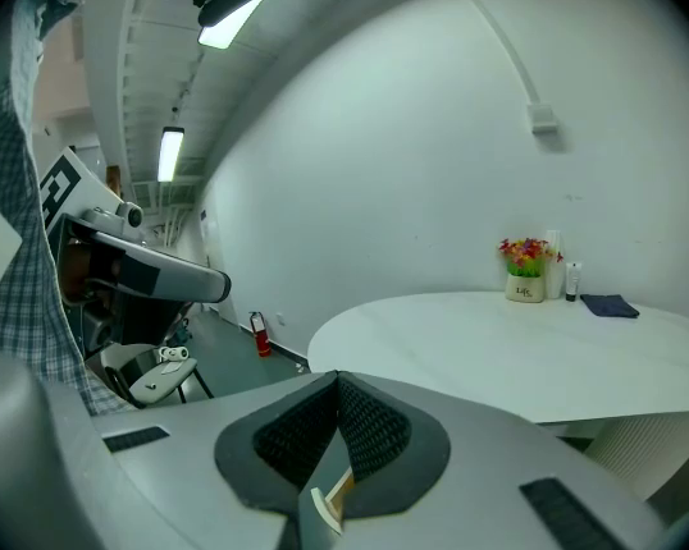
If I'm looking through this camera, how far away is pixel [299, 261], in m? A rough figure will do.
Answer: 1.3
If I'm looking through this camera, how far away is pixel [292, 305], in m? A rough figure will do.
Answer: 1.4
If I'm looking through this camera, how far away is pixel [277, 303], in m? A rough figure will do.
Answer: 1.6
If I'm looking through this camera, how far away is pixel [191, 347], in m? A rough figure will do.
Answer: 2.0
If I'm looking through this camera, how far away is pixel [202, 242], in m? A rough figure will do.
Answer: 2.9
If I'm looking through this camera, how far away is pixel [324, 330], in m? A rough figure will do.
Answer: 0.5
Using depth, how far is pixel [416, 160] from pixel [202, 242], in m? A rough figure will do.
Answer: 3.5
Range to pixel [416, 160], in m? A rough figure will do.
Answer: 0.7
